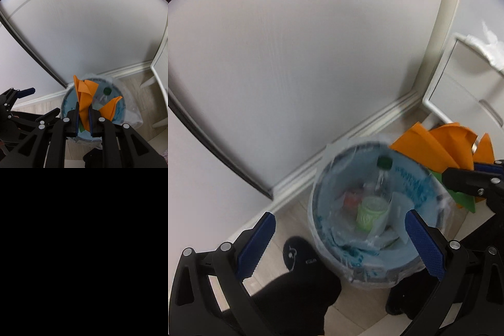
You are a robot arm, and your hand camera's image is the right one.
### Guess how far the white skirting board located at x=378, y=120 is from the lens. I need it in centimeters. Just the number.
58.7

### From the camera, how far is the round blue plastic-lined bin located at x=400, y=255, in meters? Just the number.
0.246

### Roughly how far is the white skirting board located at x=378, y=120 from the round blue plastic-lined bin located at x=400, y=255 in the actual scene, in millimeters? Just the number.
489

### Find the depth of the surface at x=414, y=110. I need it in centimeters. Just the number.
70.5

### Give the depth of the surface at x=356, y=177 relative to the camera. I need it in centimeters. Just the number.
35.9

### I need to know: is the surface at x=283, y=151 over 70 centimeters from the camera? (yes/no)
No

